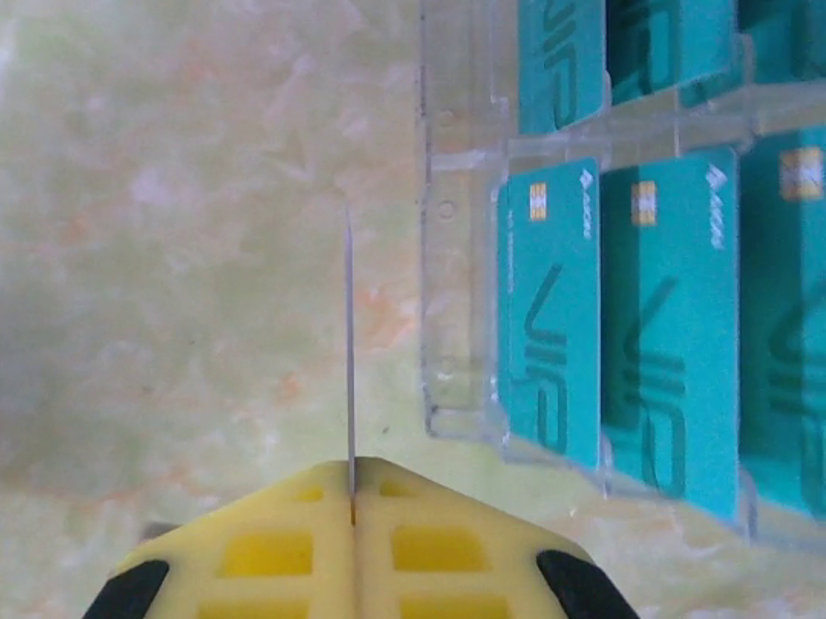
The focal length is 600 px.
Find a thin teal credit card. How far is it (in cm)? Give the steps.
Pixel: (547, 219)
Endpoints: (550, 167), (550, 451)
Size in the image = 451 − 167 = 284 px
Real size ≈ 8.5 cm
Distance = focal length × real size / size in the image = 600 × 8.5 / 284 = 18.0 cm
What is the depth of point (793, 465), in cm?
13.4
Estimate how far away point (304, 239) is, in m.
0.250
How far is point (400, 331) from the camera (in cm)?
24.2
